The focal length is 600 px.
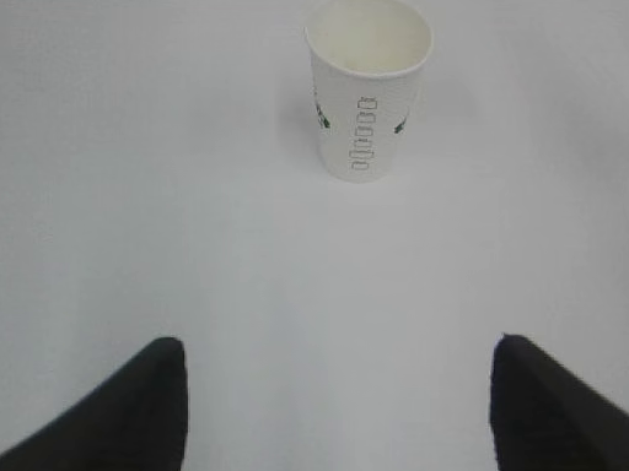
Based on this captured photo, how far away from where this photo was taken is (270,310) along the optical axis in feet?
1.309

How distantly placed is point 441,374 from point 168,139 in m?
0.282

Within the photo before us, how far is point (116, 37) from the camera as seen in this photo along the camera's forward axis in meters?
0.570

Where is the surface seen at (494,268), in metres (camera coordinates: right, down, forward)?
(0.126, 0.023, 0.421)

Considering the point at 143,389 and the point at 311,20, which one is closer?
the point at 143,389

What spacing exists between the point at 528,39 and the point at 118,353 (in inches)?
18.19

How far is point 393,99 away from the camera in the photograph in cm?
38.8

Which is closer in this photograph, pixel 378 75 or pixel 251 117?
pixel 378 75

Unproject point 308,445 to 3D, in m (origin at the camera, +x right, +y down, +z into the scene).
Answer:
(-0.003, 0.120, 0.347)

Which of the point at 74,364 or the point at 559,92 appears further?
the point at 559,92

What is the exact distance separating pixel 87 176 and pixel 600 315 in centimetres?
38.1

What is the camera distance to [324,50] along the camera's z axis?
0.424 m

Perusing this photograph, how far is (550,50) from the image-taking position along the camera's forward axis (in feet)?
1.856

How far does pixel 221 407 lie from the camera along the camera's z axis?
0.360m

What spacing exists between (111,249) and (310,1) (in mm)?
335

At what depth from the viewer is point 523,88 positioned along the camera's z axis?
0.534 metres

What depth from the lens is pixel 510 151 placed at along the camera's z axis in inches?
19.24

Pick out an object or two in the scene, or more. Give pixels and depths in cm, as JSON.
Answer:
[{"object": "small white tapered paper cup", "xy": [367, 84], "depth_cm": 36.9}]
